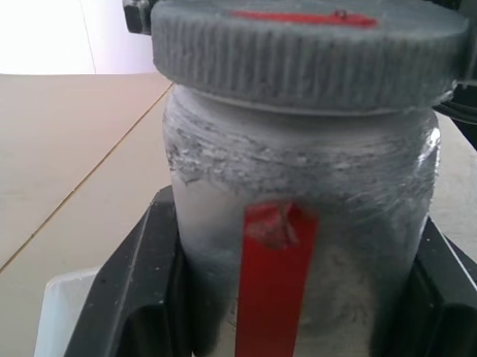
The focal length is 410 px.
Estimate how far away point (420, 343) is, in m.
0.06
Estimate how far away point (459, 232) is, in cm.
30.7
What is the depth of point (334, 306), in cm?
6.1
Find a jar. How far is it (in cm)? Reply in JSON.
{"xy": [298, 217], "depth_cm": 5.5}
